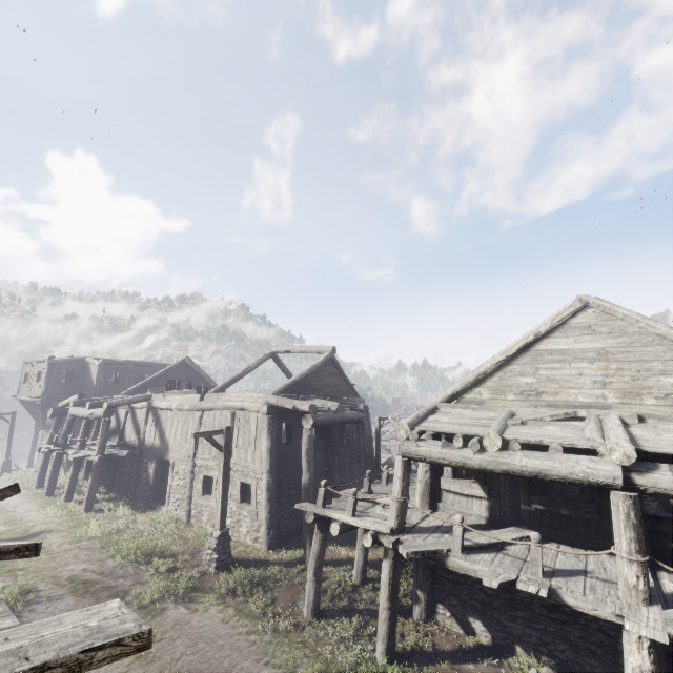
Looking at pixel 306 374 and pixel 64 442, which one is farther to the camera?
pixel 64 442

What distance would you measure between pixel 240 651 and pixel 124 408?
56.2 feet

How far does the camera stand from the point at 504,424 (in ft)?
27.3

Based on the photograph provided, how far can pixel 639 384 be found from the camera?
8172 millimetres

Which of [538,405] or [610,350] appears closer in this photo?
[610,350]

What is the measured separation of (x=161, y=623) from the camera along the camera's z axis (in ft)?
28.7

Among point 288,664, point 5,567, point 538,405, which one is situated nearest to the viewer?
point 288,664

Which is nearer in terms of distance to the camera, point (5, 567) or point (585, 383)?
point (585, 383)

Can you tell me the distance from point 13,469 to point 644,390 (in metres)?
39.2

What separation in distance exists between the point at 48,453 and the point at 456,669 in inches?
965

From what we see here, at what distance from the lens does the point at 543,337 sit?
31.3ft

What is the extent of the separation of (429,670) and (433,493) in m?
3.88

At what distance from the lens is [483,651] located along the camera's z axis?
27.6ft

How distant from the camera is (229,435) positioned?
1248 centimetres

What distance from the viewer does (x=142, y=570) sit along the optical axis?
11.2 metres

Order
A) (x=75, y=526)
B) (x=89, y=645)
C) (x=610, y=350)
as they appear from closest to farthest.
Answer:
(x=89, y=645) < (x=610, y=350) < (x=75, y=526)

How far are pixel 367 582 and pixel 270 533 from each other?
4.07 meters

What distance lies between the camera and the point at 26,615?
8930 millimetres

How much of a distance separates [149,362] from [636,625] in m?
31.8

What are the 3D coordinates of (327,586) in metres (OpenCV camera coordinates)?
(-0.29, 8.05, 10.85)

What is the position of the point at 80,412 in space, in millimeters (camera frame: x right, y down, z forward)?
(-14541, 4329, 19109)

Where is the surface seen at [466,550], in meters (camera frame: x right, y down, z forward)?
(2.93, 4.82, 7.58)

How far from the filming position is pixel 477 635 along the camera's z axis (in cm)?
877
